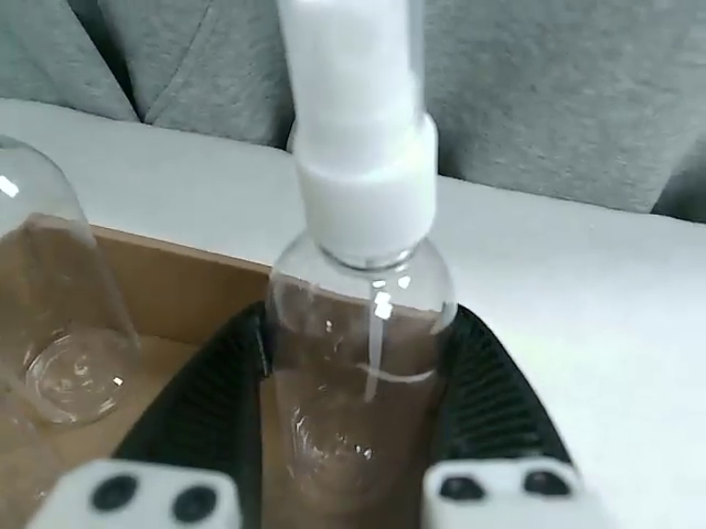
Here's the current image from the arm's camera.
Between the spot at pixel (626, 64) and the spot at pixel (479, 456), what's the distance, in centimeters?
About 19.7 cm
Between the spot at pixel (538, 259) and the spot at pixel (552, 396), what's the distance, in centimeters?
About 8.1 cm
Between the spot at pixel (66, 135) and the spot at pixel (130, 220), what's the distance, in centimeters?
About 9.5 cm
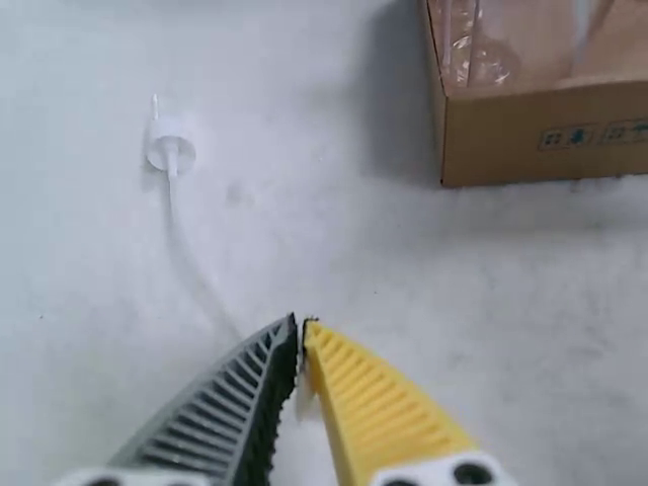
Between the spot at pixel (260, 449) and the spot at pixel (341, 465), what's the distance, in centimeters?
About 1.7 cm
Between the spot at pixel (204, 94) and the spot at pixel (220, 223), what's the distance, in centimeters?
About 9.6 cm
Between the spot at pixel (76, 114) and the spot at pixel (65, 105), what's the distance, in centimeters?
About 1.4 cm
